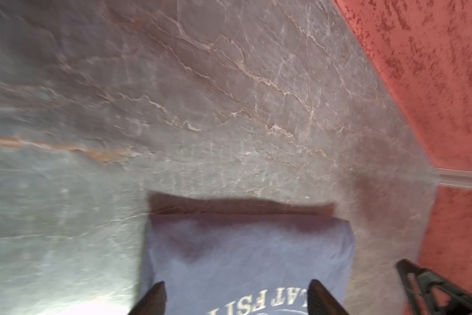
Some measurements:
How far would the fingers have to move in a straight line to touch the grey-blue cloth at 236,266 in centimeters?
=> 9.3 cm
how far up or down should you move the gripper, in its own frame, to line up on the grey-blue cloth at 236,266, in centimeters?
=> 6.2 cm down
